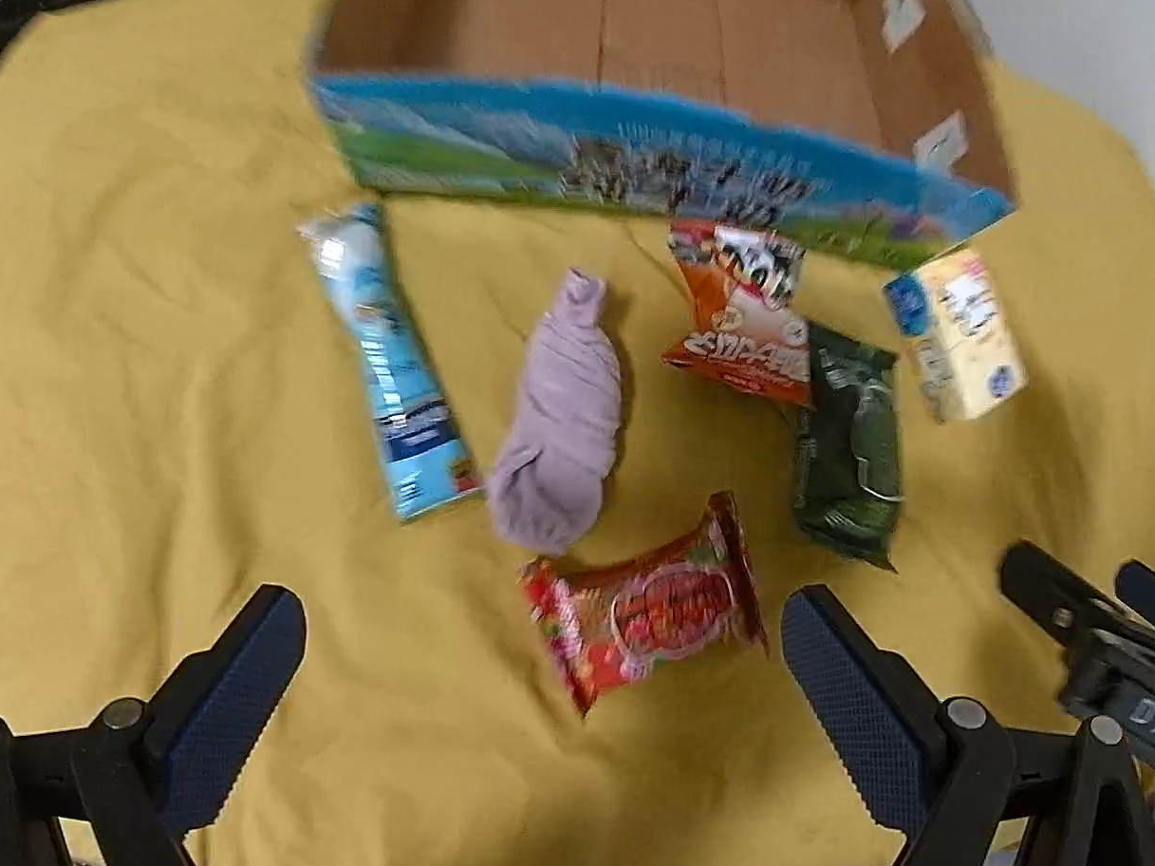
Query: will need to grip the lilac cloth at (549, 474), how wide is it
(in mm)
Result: 45 millimetres
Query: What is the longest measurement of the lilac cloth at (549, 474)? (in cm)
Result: 12.3 centimetres
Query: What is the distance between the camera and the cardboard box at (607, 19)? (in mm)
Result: 303 millimetres
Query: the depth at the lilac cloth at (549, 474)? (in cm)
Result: 24.8 centimetres
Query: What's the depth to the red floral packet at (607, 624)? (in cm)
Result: 25.1 centimetres
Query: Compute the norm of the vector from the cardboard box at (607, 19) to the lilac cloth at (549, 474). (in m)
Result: 0.280 metres
